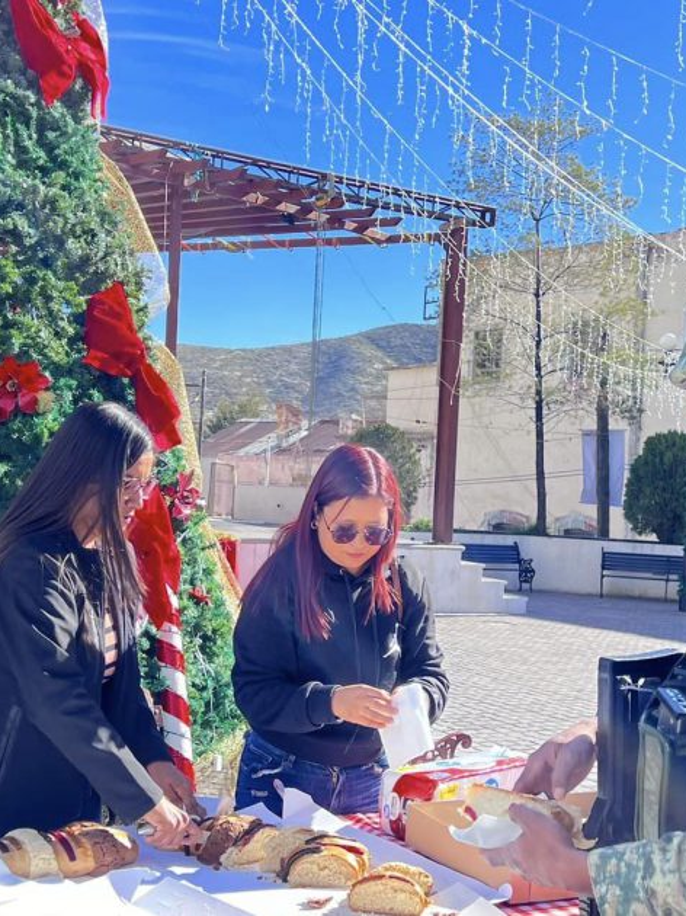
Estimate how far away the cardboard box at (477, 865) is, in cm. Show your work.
Endpoints: (407, 810), (594, 799)
True size ~ 39.5 cm
Apparent size = sqrt((594 - 407)**2 + (810 - 799)**2) = 187 px
Focal length ~ 1170 px
Depth = focal length * true size / apparent size = 1170 * 39.5 / 187 = 247.1 cm
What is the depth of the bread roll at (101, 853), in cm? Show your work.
Endpoints: (55, 857), (139, 845)
True size ~ 17.5 cm
Apparent size = sqrt((139 - 55)**2 + (857 - 845)**2) = 85 px
Depth = focal length * true size / apparent size = 1170 * 17.5 / 85 = 240.9 cm
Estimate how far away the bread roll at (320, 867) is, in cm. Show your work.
Endpoints: (284, 866), (369, 868)
True size ~ 17.2 cm
Apparent size = sqrt((369 - 284)**2 + (868 - 866)**2) = 85 px
Depth = focal length * true size / apparent size = 1170 * 17.2 / 85 = 236.8 cm
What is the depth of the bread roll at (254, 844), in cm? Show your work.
Endpoints: (232, 869), (275, 826)
True size ~ 12.8 cm
Apparent size = sqrt((275 - 232)**2 + (869 - 826)**2) = 61 px
Depth = focal length * true size / apparent size = 1170 * 12.8 / 61 = 245.5 cm
